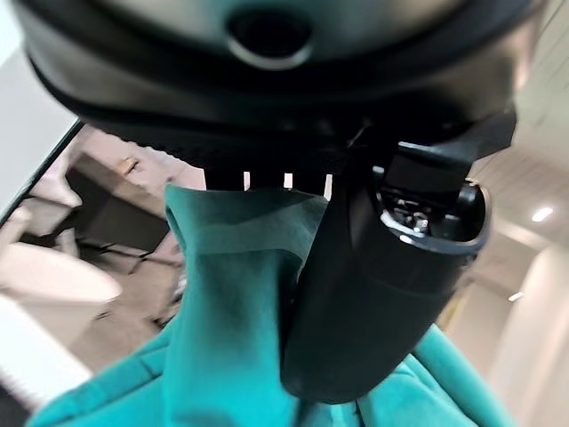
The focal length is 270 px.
**From this vantage point, how far off is the spot at x=45, y=370 (inches)?**
~13.1in

**What's the range from the camera to the spot at x=240, y=277 (inches)?**
~3.0in

**Tell me the distance from the camera to the spot at x=224, y=222. Report lengths in inches.**
~3.3in

**Distance of the spot at x=110, y=379 from camera < 2in? (yes/no)**
no

**What's the camera's distance to the spot at x=308, y=408 (inches)?**
~3.0in

